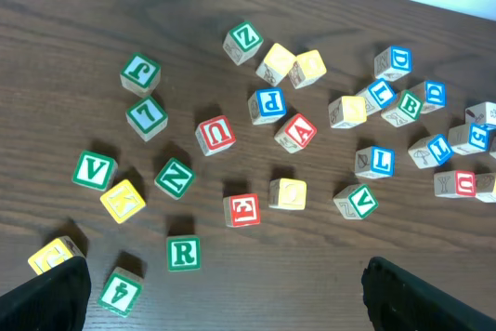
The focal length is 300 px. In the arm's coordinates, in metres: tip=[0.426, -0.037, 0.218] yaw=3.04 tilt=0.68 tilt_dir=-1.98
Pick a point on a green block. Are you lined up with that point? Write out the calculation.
Green block: at (183, 251)
Where the gripper would land, going straight down: (172, 241)
Offset right in the picture ~ 0.011 m
Offset up in the picture ~ -0.009 m
Picture right, in the arm's axes = (cos(yaw), sin(yaw)) = (cos(3.04), sin(3.04)) = (-0.995, 0.101)
Picture up, in the arm's axes = (-sin(yaw), cos(yaw)) = (-0.101, -0.995)
Move = offset right * picture right + offset up * picture up = 0.011 * (-0.995, 0.101) + (-0.009) * (-0.101, -0.995) = (-0.010, 0.010) m
New position = tip + move = (0.426, -0.037) + (-0.010, 0.010) = (0.416, -0.027) m
Length of the move = sqrt((-0.010)**2 + 0.010**2) = 0.014 m
Lined up (within 0.02 m)? 0.014 < 0.02, so yes
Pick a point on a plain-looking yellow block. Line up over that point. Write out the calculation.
Plain-looking yellow block: at (59, 250)
Where the gripper would land, going straight down: (172, 241)
Offset right in the picture ~ -0.096 m
Offset up in the picture ~ -0.008 m
Picture right, in the arm's axes = (cos(yaw), sin(yaw)) = (cos(3.04), sin(3.04)) = (-0.995, 0.101)
Picture up, in the arm's axes = (-sin(yaw), cos(yaw)) = (-0.101, -0.995)
Move = offset right * picture right + offset up * picture up = -0.096 * (-0.995, 0.101) + (-0.008) * (-0.101, -0.995) = (0.096, -0.002) m
New position = tip + move = (0.426, -0.037) + (0.096, -0.002) = (0.522, -0.039) m
Length of the move = sqrt(0.096**2 + (-0.002)**2) = 0.096 m
Lined up to begin with (within 0.02 m)? 0.096 >= 0.02, so no
